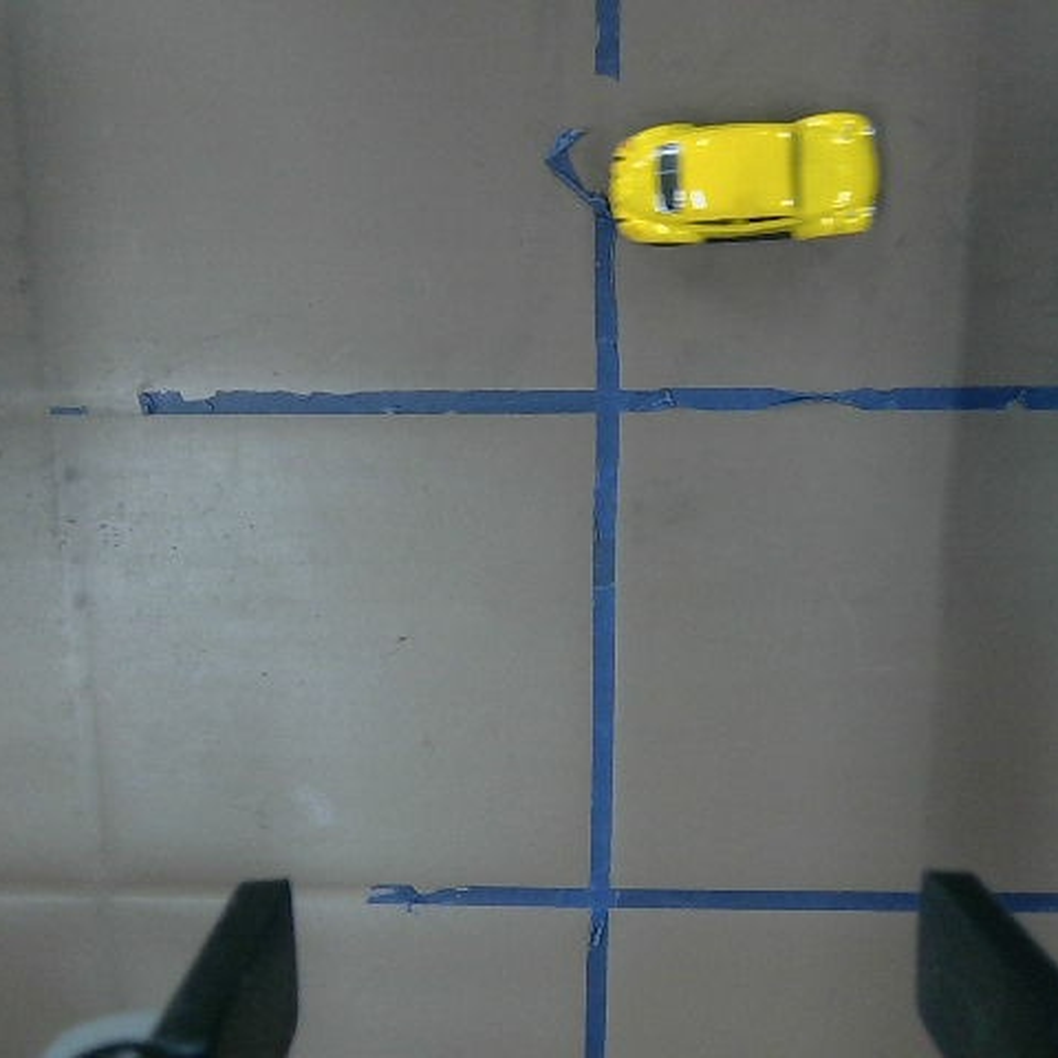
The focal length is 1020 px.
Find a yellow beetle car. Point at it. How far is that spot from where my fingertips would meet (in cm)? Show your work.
Where the fingertips would meet: at (602, 905), depth ≈ 16.0 cm
Yellow beetle car: at (801, 177), depth ≈ 40.9 cm
Forward = object depth − fingertip depth = 40.9 − 16.0 = 24.9 cm
Right of the fingertips ≈ 9.7 cm
Down from the fingertips ≈ -19.8 cm
Distance = √(forward² + right² + down²) = √(24.9² + 9.7² + (-19.8)²) = 33.3 cm
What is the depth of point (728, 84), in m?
0.425
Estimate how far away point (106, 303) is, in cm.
45.0
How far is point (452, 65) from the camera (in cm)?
42.6
